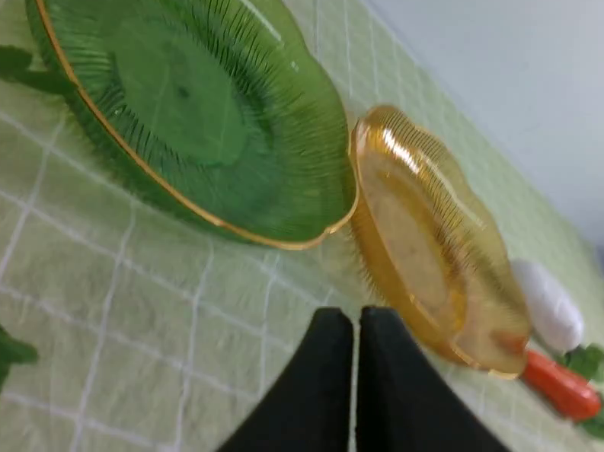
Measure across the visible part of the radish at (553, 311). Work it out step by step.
True size ≈ 10.0 cm
Opposite edges: (534, 263), (569, 350)
Size in pixels = √((569 − 534)² + (350 − 263)²) = 94 px
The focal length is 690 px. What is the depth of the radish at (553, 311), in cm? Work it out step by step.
Distance = focal length × true size / size in pixels = 690 × 10.0 / 94 = 73.4 cm
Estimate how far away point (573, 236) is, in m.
1.103
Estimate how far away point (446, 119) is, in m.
0.863
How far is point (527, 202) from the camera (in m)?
0.985
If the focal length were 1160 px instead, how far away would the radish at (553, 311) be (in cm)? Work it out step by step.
Distance = focal length × true size / size in pixels = 1160 × 10.0 / 94 = 123.4 cm
